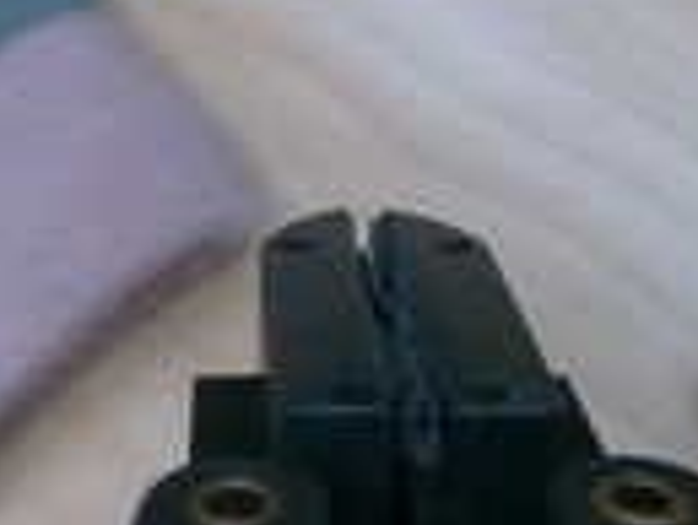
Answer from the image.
From where this photo was taken, how far away is point (603,267)? -> About 196 mm.
Camera-to-point (473,251) range? -> Estimated at 97 mm.
What distance separates point (159,127) from point (543,24)? -> About 71 mm apart.
Is point (543,24) or is point (462,354) the farther one from the camera? -> Point (543,24) lies farther out.
Could you figure out which of point (316,197) and point (175,522) is farther away? -> Point (316,197), I'd say.
Give me the range from the camera to point (159,127). -> 198 mm.
Calculate the distance from point (473,251) to point (462,354). -> The distance is about 18 mm.
